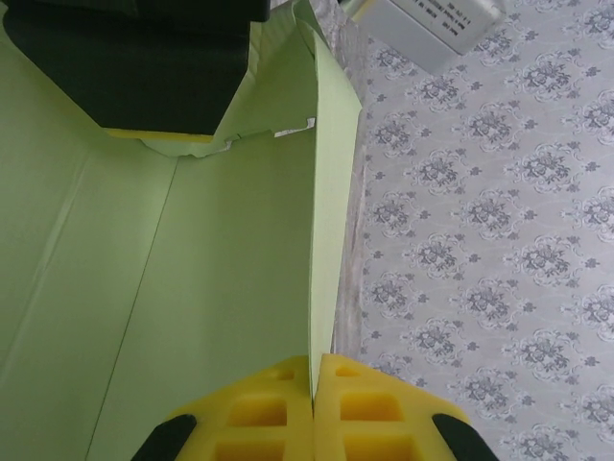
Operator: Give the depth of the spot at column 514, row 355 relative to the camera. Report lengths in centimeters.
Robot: 47.4 cm.
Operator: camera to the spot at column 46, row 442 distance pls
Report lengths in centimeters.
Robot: 14.1 cm.
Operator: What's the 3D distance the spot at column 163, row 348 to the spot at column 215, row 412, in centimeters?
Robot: 10.9 cm.
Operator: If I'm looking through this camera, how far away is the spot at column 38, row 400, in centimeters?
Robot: 13.9 cm.
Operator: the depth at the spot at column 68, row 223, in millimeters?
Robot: 148 mm.
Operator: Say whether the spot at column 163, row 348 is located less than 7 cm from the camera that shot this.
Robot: No.
